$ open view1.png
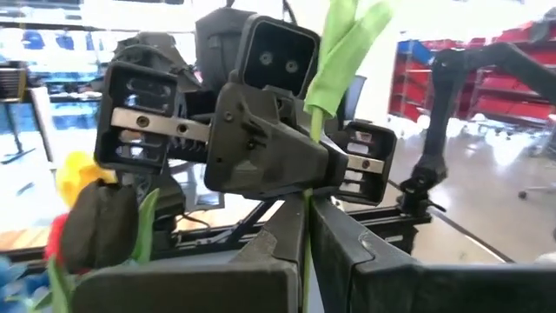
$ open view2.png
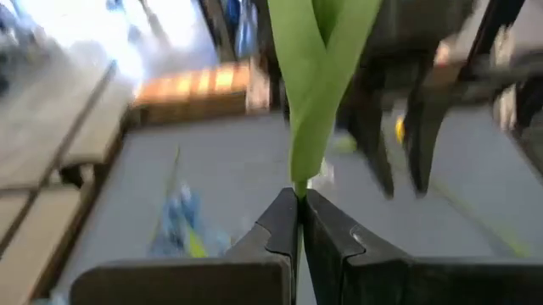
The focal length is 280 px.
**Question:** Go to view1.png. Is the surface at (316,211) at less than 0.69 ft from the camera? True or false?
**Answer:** True

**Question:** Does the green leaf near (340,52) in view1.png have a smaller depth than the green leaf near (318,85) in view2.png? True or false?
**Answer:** False

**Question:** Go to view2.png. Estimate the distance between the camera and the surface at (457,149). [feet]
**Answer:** Around 1.4 ft

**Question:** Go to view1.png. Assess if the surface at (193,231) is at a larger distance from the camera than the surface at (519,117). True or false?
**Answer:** False

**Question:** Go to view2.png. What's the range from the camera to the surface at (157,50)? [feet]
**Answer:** Around 8.3 ft

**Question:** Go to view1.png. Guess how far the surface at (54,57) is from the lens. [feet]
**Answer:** Around 10.3 ft

